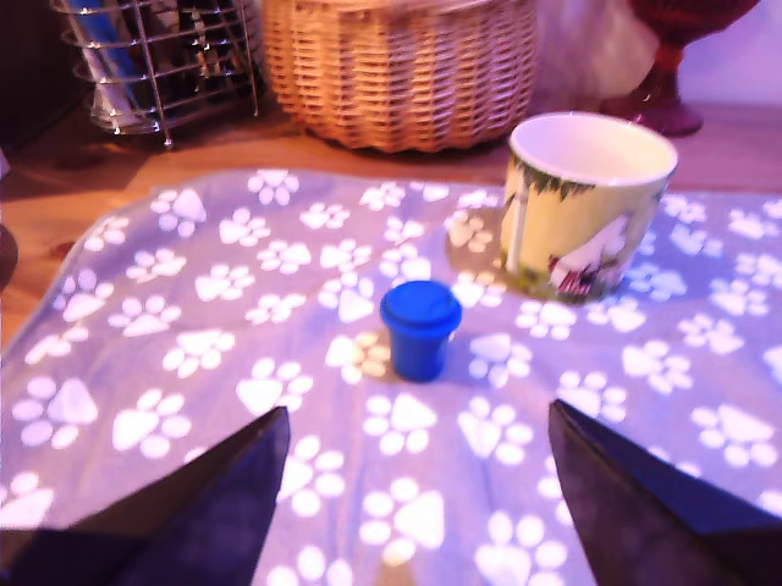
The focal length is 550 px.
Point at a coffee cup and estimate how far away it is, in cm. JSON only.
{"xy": [585, 203], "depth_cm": 26.0}
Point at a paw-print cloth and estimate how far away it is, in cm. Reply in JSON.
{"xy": [246, 402], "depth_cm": 24.3}
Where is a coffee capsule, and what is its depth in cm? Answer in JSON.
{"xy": [420, 327], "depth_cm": 23.1}
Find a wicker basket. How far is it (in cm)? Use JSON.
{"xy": [398, 68], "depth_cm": 38.2}
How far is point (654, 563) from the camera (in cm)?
8.2
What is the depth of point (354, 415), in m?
0.240
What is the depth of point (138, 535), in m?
0.073
